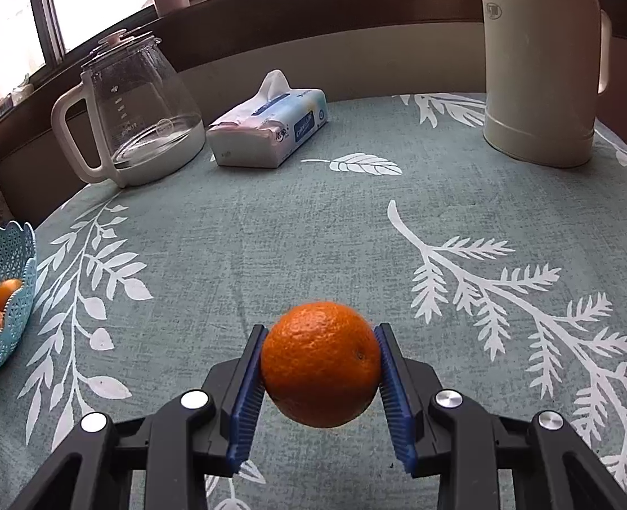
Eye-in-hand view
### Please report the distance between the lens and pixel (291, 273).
0.227 m

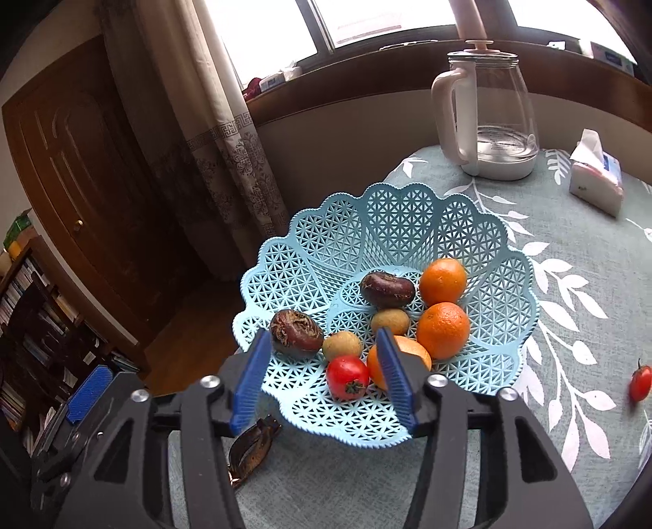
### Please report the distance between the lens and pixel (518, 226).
0.212 m

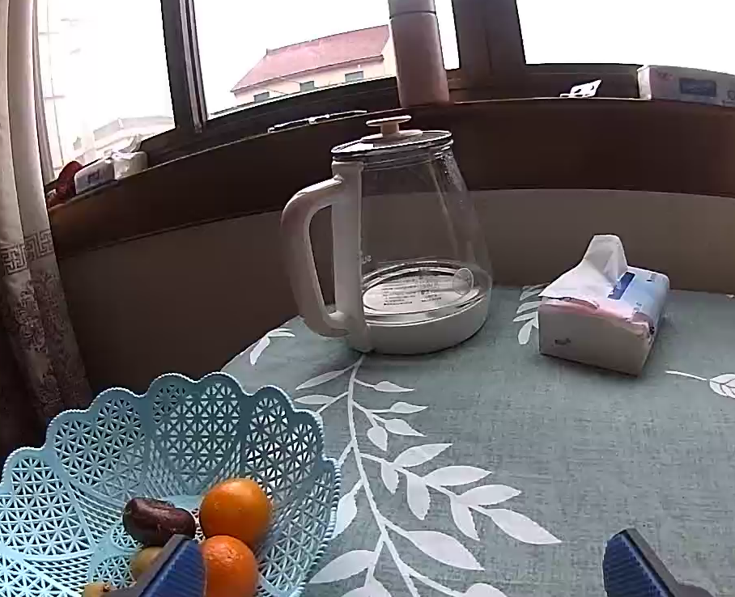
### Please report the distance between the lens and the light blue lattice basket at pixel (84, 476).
0.274 m

